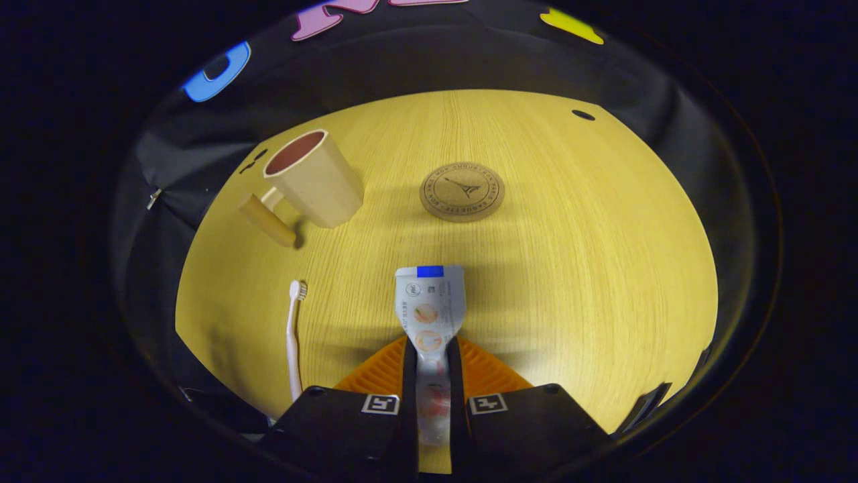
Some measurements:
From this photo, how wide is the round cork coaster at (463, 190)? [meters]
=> Best guess: 0.08 m.
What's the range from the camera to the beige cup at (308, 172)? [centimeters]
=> Somewhere near 16 cm.
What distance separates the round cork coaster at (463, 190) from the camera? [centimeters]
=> 21 cm.
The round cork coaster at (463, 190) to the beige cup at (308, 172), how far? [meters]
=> Close to 0.15 m.
